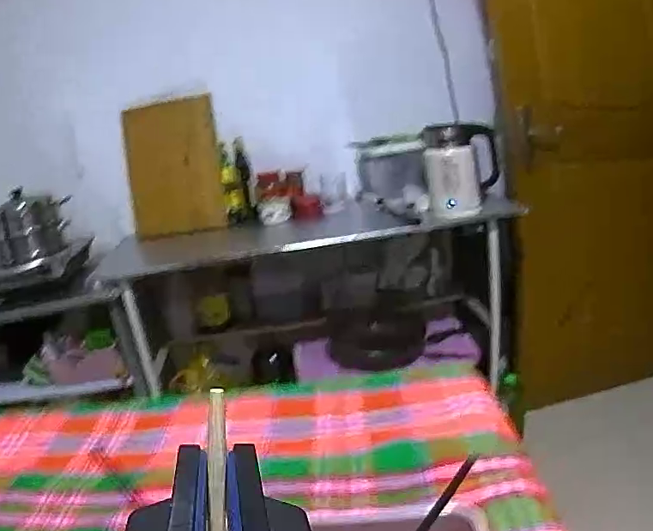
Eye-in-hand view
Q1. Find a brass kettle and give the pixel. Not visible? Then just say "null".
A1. null

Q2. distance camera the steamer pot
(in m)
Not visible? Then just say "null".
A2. 1.33 m

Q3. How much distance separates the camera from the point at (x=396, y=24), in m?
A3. 1.64 m

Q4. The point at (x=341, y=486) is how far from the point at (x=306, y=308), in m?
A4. 1.24 m

